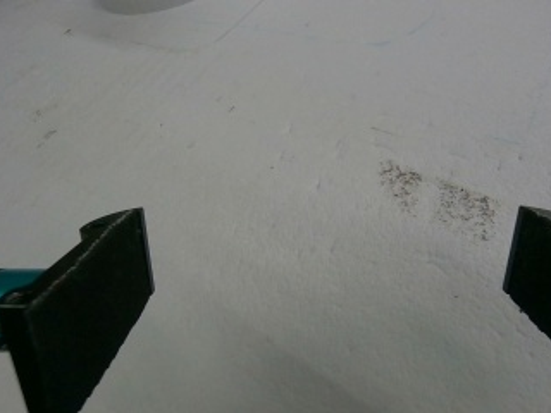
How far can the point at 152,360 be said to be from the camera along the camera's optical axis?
0.472ft

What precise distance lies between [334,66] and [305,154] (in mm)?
69

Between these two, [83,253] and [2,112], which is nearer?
[83,253]

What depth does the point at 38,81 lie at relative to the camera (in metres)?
0.29

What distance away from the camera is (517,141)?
6.31 inches

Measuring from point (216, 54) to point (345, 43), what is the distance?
0.290ft

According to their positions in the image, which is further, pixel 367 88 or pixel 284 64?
pixel 284 64

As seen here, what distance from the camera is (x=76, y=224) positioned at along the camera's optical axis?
7.67 inches

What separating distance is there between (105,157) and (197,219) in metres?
0.08

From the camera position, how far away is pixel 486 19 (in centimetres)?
21.2

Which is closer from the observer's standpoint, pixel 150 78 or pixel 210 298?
pixel 210 298

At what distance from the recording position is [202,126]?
0.22 metres

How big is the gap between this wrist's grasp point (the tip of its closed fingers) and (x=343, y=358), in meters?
0.05

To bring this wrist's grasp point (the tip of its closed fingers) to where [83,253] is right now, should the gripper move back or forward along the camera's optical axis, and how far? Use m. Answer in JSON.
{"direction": "back", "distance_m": 0.042}

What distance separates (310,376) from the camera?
12.7cm

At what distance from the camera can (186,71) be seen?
0.25 meters

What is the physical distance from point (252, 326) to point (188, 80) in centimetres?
17.3

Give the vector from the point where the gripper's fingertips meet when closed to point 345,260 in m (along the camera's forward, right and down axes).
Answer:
(0.036, 0.015, 0.015)

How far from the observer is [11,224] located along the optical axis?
20.7 cm

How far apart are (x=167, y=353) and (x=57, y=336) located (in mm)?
90

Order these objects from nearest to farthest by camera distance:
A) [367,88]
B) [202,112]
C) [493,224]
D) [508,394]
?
[508,394] < [493,224] < [367,88] < [202,112]

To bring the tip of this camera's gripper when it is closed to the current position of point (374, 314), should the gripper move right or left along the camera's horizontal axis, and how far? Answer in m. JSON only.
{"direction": "right", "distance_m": 0.023}

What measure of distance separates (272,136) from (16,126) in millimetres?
192

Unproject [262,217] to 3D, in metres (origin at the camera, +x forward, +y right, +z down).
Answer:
(0.170, -0.006, 0.005)

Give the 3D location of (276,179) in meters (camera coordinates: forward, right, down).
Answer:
(0.180, 0.001, -0.013)

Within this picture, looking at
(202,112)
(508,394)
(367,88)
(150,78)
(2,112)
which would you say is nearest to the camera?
(508,394)

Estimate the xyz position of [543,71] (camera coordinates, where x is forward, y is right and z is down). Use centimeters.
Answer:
(17.9, 13.2, -6.7)
